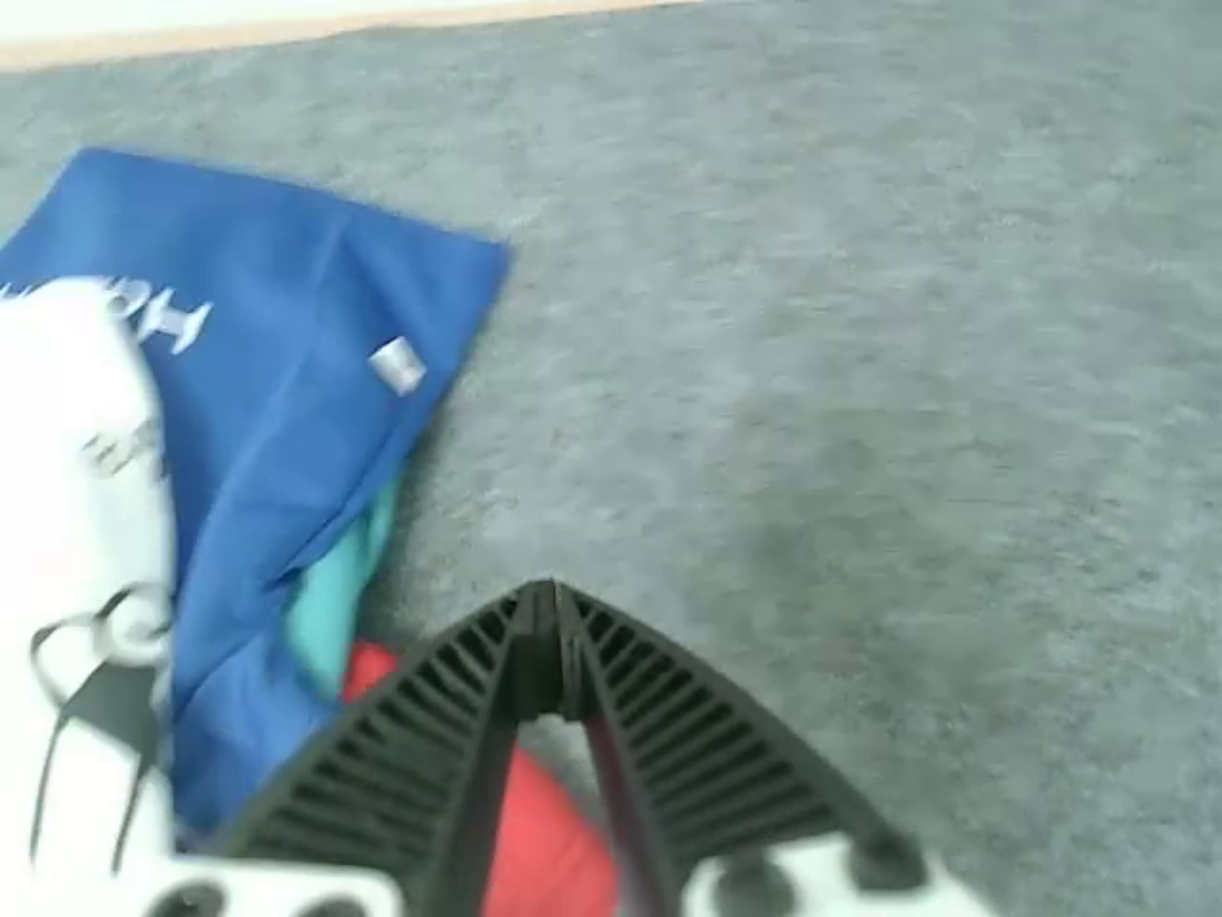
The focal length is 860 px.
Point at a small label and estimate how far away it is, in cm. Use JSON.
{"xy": [396, 363], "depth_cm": 31.1}
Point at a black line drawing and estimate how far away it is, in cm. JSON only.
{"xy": [117, 702], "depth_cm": 21.6}
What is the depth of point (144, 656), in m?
0.226
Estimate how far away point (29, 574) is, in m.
0.230
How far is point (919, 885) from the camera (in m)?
0.072
